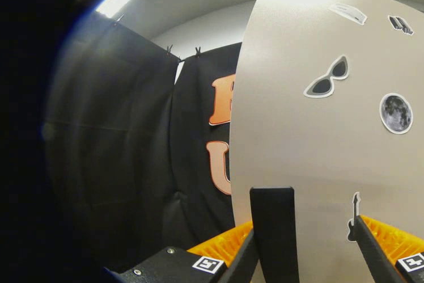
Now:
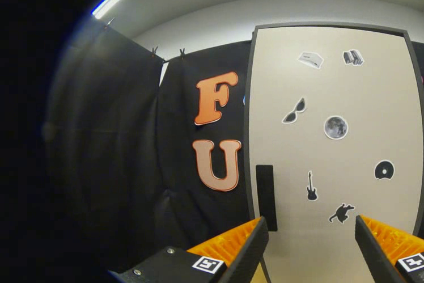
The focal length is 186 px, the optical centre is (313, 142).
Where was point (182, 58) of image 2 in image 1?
[198, 57]
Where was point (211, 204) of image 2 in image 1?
[224, 208]
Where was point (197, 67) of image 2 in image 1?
[213, 65]
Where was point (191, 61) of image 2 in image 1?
[207, 59]
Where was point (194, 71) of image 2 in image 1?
[210, 69]
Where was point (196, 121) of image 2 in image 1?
[210, 121]
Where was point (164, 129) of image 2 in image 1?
[177, 129]
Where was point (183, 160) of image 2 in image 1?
[196, 161]
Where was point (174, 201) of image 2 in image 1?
[183, 205]
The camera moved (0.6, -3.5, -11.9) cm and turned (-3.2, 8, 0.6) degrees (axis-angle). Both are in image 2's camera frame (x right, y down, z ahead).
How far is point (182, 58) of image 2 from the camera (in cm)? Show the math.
Match in image 1: (198, 57)
Lens distortion: too large to triangulate
Estimated depth: about 89.1 cm
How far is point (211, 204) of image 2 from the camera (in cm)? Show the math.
Match in image 1: (224, 208)
Lens distortion: too large to triangulate
Estimated depth: about 89.6 cm
